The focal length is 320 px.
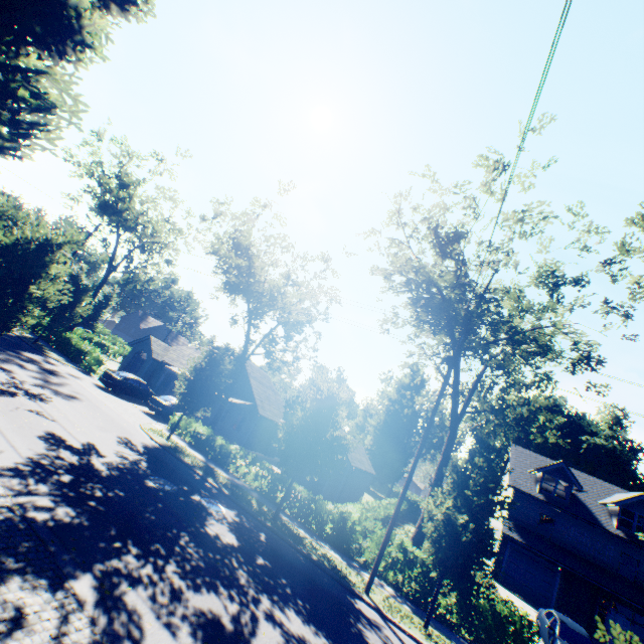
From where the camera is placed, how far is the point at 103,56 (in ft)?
30.0

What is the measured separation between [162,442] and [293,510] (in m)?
8.02

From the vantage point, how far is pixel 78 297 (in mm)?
27344

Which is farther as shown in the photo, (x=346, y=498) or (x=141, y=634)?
(x=346, y=498)

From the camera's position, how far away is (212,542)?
10023mm

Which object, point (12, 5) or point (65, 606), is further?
point (12, 5)

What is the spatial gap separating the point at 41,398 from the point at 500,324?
75.5 feet

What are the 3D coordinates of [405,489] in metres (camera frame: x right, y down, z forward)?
(3.41, 6.89, 13.24)

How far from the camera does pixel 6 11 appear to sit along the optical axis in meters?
6.98

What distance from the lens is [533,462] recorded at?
29.8 metres

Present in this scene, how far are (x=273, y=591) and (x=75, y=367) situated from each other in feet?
81.6

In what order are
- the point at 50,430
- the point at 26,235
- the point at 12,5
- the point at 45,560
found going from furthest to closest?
the point at 50,430, the point at 26,235, the point at 12,5, the point at 45,560

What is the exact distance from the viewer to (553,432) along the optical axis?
5609 centimetres

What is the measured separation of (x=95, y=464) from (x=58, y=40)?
12.7 meters

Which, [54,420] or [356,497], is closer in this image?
[54,420]

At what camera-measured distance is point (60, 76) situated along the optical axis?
8.09 m

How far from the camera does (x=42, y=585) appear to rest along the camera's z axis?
549 centimetres

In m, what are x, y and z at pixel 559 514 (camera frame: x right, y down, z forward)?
(18.42, 14.91, 24.92)

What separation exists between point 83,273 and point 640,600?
76233 millimetres

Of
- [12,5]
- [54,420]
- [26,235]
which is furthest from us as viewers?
[54,420]

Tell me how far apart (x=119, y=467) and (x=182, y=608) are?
6904 mm

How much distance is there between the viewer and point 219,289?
91.5 feet

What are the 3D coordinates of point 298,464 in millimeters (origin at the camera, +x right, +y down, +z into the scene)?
(-1145, 6895, 15594)
